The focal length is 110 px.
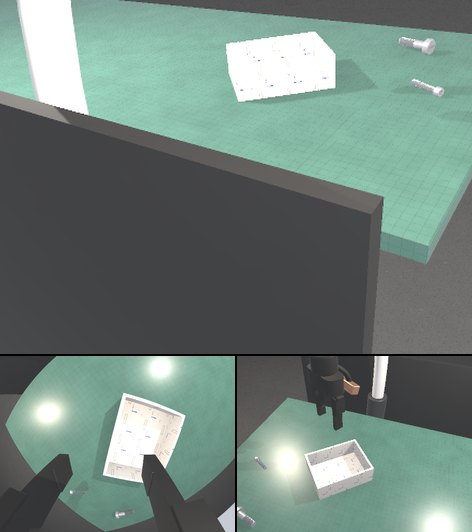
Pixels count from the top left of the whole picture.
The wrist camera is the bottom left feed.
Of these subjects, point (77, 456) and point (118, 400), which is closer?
point (118, 400)

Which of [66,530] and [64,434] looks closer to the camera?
[64,434]

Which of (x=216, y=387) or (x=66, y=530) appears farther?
(x=66, y=530)

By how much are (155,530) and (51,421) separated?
2.509 metres

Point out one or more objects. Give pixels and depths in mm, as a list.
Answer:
- bin (141, 437): 260 mm
- bolt (77, 491): 312 mm

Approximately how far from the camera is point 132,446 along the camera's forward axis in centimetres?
26.8

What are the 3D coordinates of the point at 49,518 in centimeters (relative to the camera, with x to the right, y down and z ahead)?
(-143.2, 156.4, 152.4)

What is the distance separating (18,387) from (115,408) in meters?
0.548

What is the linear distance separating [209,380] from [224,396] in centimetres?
9.4

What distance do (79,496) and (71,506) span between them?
0.292ft

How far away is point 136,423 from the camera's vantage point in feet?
0.815

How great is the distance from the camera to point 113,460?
0.280 meters

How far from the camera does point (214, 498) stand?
1380mm

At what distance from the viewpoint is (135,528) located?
5.025 ft

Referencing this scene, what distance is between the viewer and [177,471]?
29.9cm

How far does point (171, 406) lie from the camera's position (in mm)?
236

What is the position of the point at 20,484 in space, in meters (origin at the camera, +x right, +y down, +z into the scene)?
(-1.729, 0.716, 1.234)

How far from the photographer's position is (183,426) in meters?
0.252
